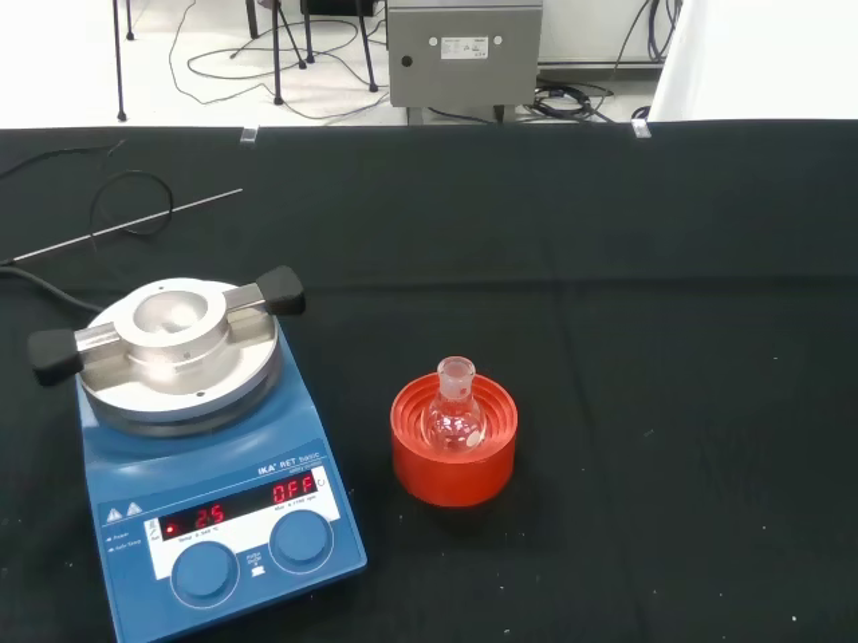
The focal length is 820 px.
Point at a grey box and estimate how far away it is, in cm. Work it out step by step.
Position in the image: (439, 67)
Endpoints: (389, 54), (538, 54)
Size in pixels = 538 - 389 = 149 px
Physical size ~ 43.0 cm
Distance = focal length * physical size / size in pixels = 820 * 43.0 / 149 = 236.6 cm
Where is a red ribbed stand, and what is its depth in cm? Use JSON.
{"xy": [445, 478], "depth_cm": 58.4}
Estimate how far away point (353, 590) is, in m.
0.552
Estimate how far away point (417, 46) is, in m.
2.367
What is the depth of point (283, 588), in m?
0.520
